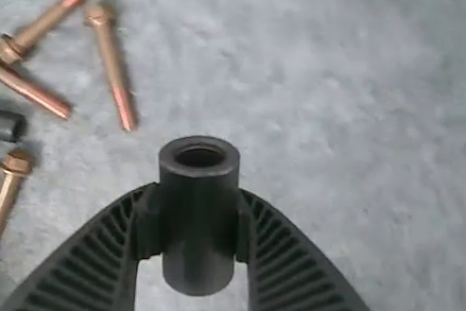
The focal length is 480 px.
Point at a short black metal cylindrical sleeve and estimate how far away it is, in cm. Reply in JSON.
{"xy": [197, 195], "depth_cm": 11.5}
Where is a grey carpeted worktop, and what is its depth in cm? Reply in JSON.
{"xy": [408, 28], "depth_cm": 26.8}
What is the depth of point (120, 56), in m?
0.283
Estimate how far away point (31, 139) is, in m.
0.291
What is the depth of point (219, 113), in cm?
28.0
